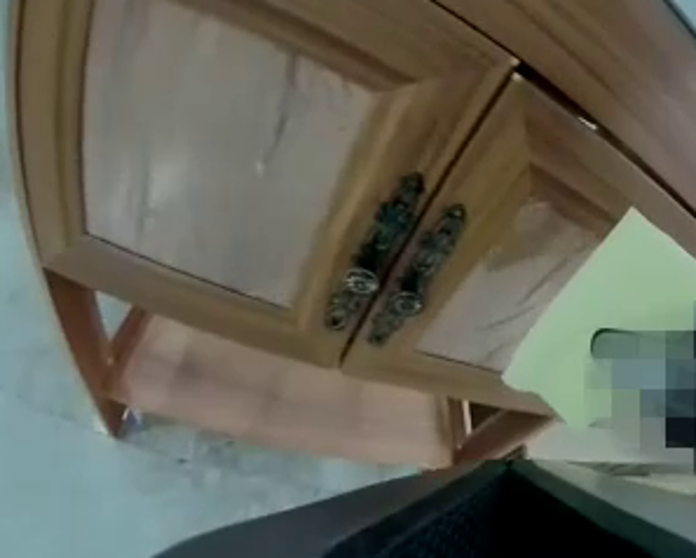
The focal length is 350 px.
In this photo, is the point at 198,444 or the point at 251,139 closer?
the point at 251,139

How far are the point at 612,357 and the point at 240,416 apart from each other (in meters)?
0.511

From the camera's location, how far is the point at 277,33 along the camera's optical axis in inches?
6.40

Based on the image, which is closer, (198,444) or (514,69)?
(514,69)

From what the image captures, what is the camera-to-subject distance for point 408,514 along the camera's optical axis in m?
0.070

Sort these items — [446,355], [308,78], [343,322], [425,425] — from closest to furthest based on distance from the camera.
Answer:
[308,78]
[343,322]
[446,355]
[425,425]

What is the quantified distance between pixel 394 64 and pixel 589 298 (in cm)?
16.5

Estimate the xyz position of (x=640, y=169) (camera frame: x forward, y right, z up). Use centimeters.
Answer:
(15.5, 16.6, 7.0)

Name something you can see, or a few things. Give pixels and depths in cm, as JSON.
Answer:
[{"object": "low shelf", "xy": [284, 392], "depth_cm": 57.5}, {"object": "cabinet doors", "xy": [223, 148], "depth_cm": 21.2}]

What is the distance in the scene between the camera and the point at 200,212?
24.5 centimetres

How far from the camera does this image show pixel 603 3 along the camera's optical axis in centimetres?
11.0

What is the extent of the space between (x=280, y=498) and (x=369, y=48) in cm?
64.4

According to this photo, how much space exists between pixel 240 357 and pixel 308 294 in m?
0.368

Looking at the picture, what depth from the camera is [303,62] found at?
171mm

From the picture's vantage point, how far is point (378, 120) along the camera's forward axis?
7.11 inches

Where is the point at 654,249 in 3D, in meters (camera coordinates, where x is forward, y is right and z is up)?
(0.137, 0.157, 0.018)

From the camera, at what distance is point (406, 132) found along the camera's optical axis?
0.178m

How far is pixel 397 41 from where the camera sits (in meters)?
0.150
